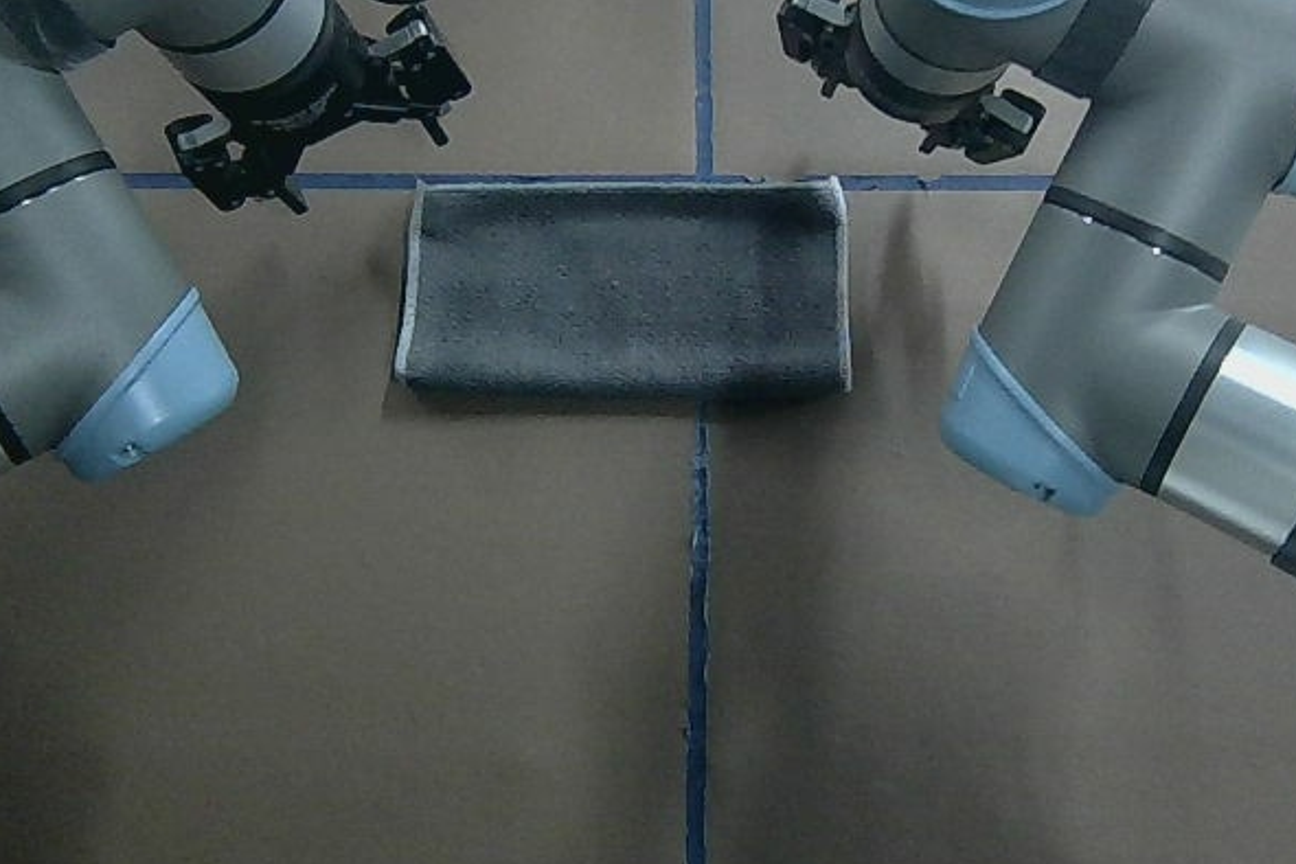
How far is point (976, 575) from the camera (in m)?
0.819
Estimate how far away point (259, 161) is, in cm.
79.9
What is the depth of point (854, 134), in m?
0.905
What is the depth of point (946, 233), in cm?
88.9
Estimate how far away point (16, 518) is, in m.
0.822
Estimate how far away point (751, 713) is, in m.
0.789
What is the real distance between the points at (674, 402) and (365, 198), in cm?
22.1
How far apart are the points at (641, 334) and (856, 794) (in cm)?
27.2
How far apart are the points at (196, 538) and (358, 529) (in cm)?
8.6
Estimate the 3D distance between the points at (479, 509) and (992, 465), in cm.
34.7
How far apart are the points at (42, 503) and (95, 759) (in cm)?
14.2
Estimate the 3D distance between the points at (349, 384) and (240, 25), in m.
0.273
